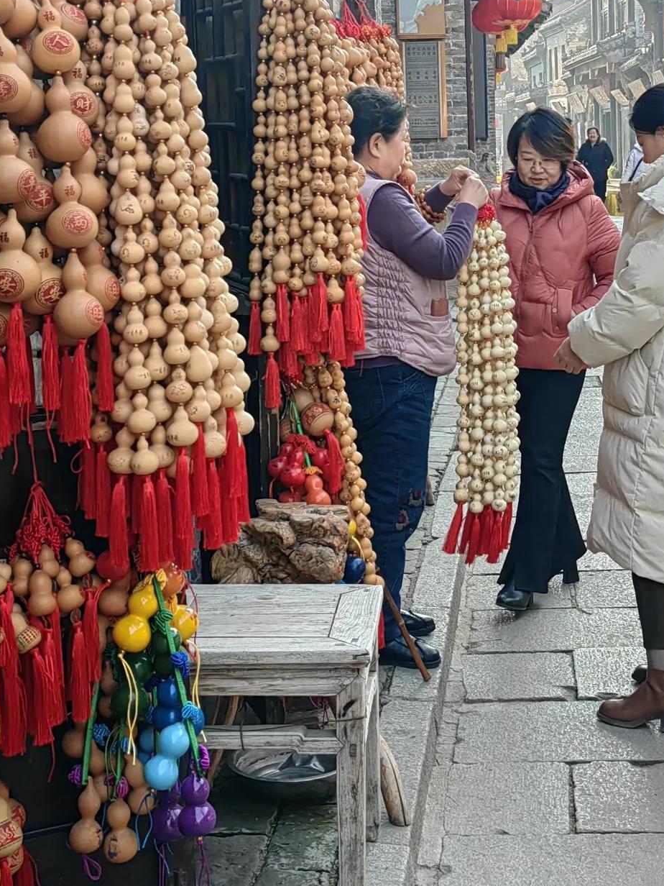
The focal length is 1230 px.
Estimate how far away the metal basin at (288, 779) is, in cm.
323.6
